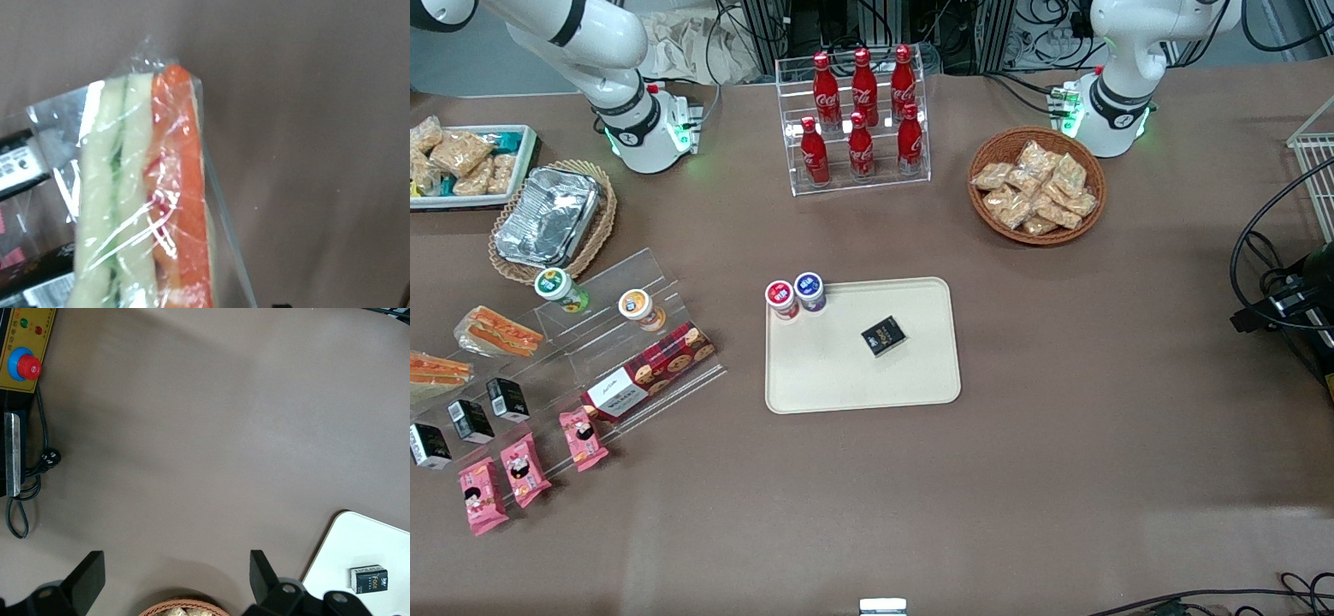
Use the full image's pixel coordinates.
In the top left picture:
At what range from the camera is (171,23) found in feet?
1.09

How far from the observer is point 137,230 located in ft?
0.47

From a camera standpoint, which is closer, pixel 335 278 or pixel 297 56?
pixel 297 56

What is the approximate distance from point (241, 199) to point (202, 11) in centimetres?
16.2

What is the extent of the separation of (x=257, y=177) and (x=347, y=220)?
0.09m

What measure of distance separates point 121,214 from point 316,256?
27.8 cm

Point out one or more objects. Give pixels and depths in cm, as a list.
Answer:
- sandwich (143, 255): 13.8 cm

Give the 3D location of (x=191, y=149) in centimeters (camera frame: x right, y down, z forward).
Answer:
(-0.6, -0.2, 16.6)

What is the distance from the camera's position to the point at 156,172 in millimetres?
155

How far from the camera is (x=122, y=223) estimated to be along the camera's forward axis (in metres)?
0.14

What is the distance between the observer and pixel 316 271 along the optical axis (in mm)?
382

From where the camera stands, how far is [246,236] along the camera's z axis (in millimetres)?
371

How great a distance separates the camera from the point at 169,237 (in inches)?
5.62

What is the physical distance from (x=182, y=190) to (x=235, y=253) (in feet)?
0.77

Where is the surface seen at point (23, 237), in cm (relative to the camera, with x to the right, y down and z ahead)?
(-16.1, 7.4, 34.8)

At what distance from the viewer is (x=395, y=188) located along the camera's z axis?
37.0cm

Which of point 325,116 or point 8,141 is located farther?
point 325,116

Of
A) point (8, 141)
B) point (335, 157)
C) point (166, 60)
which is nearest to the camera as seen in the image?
point (8, 141)
